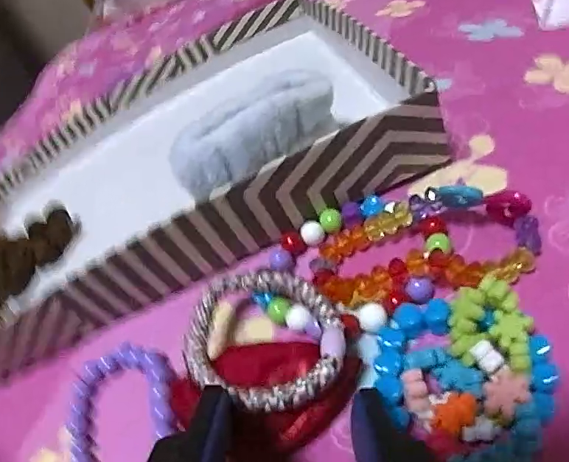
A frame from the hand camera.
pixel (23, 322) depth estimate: 0.186 meters
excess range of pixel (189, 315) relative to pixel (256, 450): 0.059 meters
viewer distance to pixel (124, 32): 0.738 meters
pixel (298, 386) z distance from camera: 0.126 meters
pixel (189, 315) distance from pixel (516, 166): 0.154 meters
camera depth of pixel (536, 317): 0.126 meters
